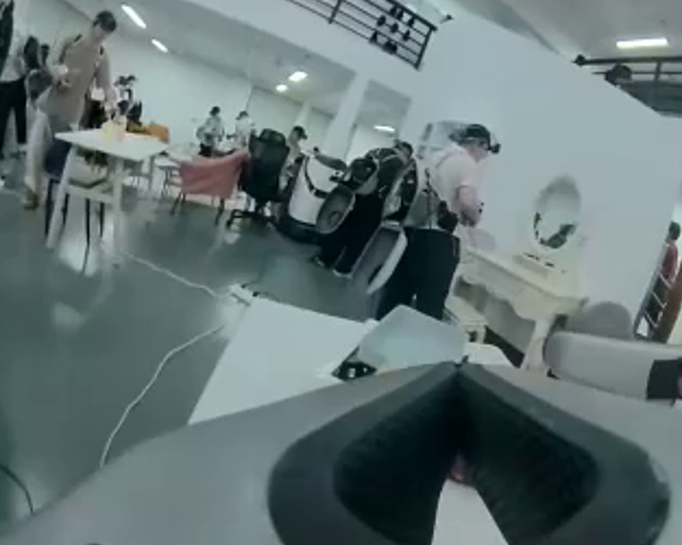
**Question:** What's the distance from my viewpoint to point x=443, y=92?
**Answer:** Approximately 3.60m.

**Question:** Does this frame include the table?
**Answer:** Yes.

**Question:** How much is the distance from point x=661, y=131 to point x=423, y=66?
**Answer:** Approximately 3.56m.

